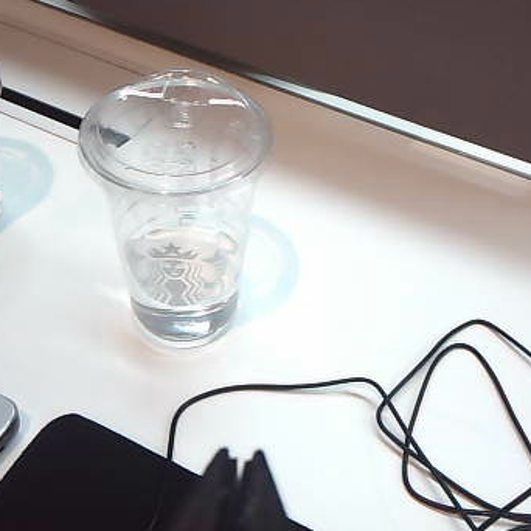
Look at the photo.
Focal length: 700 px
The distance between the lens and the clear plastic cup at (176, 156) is 35.1 cm.
